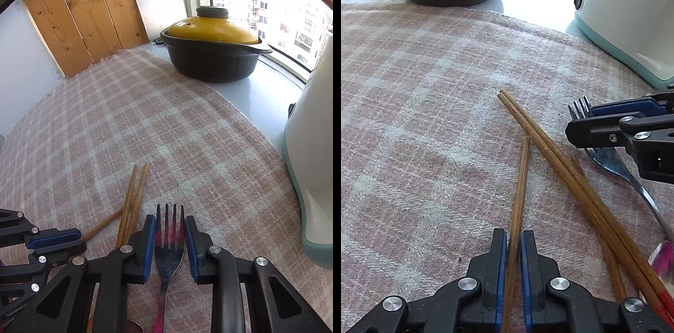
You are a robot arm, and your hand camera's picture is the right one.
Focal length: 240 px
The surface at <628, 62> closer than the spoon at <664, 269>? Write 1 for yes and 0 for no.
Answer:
0
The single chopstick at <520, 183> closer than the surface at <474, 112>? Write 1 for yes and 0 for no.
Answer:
1
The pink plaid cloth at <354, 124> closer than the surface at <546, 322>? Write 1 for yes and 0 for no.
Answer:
0
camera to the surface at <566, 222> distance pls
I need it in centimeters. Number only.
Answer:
13.7
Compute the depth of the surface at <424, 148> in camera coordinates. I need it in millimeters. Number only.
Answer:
146
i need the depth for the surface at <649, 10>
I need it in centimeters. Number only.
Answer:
16.0
